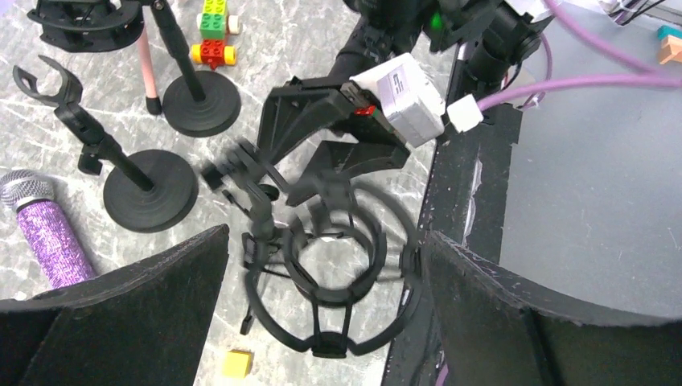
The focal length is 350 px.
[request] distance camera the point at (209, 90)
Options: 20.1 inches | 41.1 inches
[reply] 20.1 inches
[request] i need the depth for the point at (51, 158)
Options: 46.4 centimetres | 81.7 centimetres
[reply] 46.4 centimetres
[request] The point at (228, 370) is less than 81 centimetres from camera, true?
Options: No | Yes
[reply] Yes
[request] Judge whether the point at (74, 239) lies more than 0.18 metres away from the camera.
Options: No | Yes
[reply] Yes
